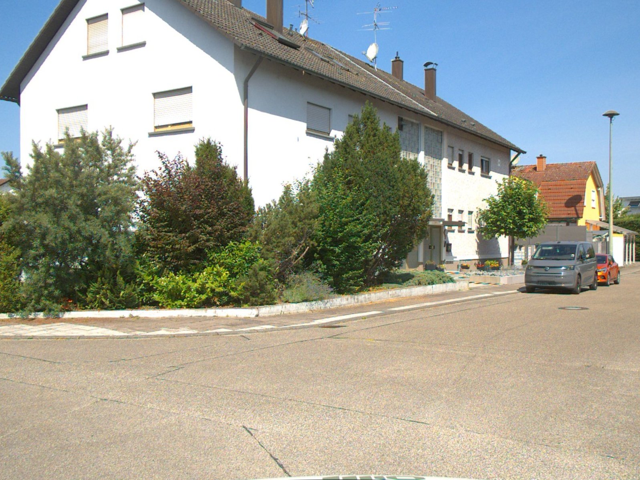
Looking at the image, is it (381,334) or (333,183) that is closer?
(381,334)

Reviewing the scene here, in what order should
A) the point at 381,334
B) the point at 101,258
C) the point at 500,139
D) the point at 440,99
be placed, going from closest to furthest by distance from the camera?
1. the point at 381,334
2. the point at 101,258
3. the point at 500,139
4. the point at 440,99

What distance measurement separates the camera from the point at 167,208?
1399 cm

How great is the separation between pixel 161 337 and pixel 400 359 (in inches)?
179

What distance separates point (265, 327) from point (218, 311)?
1.59 m

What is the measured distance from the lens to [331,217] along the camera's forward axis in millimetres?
17024

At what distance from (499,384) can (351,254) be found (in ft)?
34.4

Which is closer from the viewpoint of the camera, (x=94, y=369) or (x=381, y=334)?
(x=94, y=369)

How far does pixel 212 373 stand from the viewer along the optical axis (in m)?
7.96

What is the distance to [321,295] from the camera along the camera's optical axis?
1586cm

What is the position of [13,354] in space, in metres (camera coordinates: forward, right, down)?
(9.59, -4.48, 1.59)

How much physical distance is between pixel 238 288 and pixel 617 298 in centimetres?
1326

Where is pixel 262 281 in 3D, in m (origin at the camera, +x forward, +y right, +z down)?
(14.37, -1.28, 0.88)

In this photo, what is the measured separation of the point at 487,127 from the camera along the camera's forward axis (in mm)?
38530

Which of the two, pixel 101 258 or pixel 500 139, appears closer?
pixel 101 258

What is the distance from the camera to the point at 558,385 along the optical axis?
7241 mm

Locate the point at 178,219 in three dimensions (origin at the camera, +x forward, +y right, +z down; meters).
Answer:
(14.22, -3.10, -0.42)

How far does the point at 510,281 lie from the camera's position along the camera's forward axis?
27.8 meters

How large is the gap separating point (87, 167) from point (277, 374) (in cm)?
733

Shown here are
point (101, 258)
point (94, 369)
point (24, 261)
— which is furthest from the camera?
point (24, 261)

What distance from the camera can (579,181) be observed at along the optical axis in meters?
52.1

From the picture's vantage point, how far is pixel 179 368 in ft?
27.0

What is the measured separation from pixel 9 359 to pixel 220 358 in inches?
115
